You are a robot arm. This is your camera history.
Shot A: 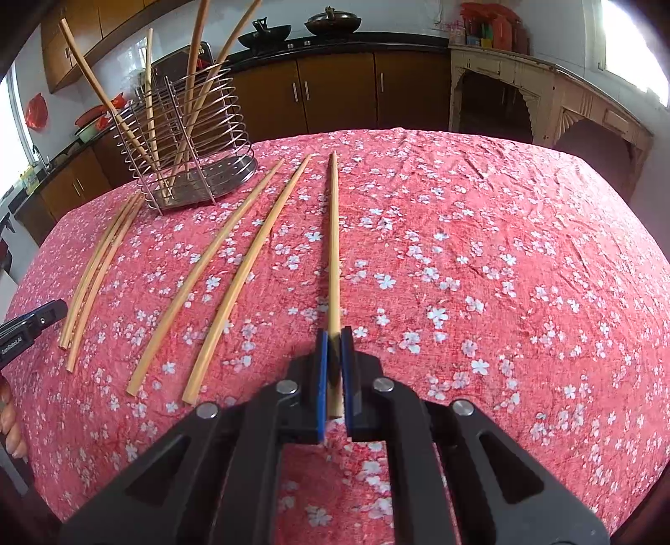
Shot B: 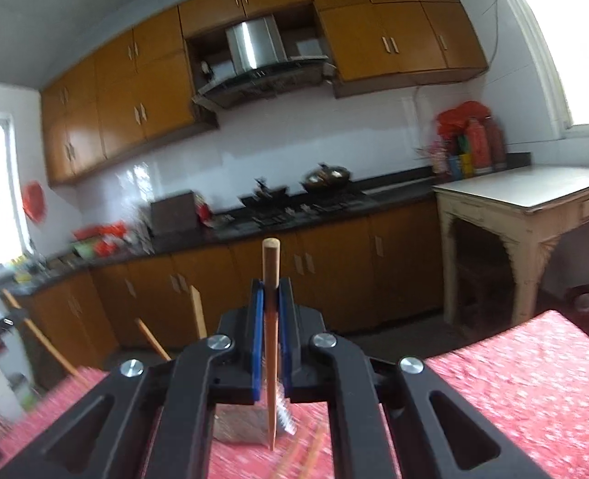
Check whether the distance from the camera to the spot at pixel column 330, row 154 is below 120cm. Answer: no
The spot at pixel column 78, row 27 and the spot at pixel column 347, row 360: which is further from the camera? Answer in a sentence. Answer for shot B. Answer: The more distant is the spot at pixel column 78, row 27.
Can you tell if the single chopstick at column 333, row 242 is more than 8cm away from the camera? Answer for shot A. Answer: yes
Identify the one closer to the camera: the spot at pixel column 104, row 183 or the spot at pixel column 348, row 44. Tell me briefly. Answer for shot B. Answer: Should be the spot at pixel column 348, row 44.
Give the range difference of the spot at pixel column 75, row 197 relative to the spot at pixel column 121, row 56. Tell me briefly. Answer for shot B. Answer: Around 66.3cm deeper.
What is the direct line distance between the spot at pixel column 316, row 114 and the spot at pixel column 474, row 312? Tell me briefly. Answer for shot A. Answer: Close to 135.7cm.
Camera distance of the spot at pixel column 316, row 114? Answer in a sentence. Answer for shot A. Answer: Its depth is about 117.0cm.
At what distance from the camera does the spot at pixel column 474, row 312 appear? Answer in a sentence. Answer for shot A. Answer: I'd estimate 13.3cm.
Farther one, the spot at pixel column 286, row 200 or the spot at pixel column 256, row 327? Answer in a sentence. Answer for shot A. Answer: The spot at pixel column 286, row 200 is farther.
